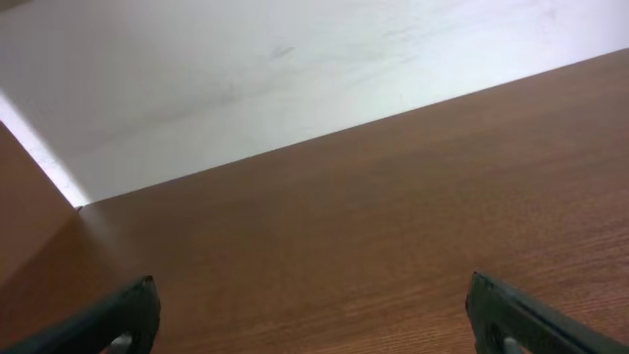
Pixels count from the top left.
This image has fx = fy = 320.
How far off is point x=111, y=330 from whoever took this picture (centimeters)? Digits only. 7.4
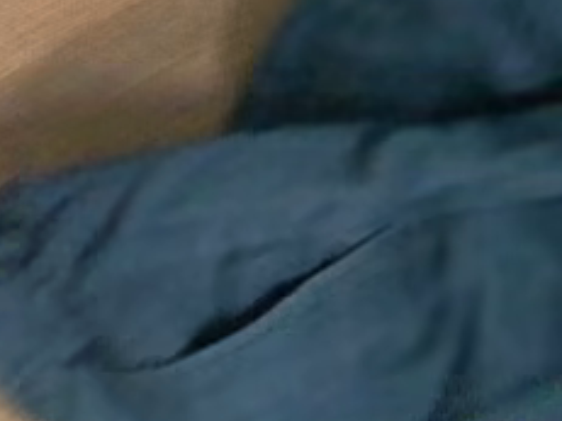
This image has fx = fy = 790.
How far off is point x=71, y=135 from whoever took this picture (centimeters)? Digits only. 37.8
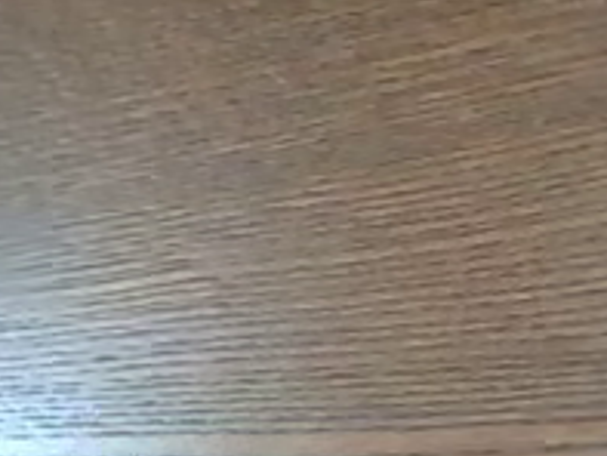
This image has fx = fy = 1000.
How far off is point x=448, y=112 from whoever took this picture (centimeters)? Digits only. 17.8
